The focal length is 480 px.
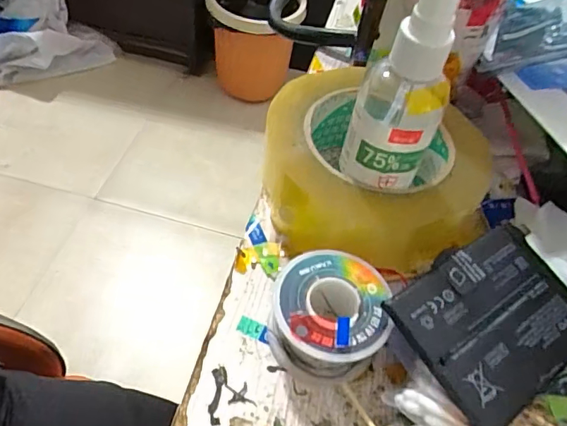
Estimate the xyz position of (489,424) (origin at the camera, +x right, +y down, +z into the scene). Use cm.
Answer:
(8.0, 8.3, 18.9)

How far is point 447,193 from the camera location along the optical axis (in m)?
0.25

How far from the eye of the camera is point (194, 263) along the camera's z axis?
1150mm

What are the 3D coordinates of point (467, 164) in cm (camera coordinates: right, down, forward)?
(10.0, -2.6, 26.2)

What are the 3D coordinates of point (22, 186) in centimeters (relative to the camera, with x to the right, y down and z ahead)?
(-64.9, -6.6, 120.4)

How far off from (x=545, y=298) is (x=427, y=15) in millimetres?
139

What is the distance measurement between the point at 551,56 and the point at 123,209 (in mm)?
1078

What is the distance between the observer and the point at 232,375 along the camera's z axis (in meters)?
0.22

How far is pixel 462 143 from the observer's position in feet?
0.89

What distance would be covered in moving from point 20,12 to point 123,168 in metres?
0.54

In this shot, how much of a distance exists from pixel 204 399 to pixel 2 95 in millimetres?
1442

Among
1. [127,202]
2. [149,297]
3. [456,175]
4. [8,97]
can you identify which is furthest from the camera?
[8,97]

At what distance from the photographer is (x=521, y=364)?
204mm

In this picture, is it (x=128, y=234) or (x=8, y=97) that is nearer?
(x=128, y=234)

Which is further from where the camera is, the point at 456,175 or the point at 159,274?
the point at 159,274

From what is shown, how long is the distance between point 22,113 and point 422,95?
4.709 feet

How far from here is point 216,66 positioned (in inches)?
61.29

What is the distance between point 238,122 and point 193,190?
1.011 feet

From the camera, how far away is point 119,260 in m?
1.13

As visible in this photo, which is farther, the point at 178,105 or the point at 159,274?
the point at 178,105

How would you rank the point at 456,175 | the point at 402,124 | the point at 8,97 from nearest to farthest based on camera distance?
the point at 402,124, the point at 456,175, the point at 8,97

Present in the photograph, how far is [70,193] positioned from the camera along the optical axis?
3.955 ft

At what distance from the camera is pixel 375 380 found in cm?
22.7
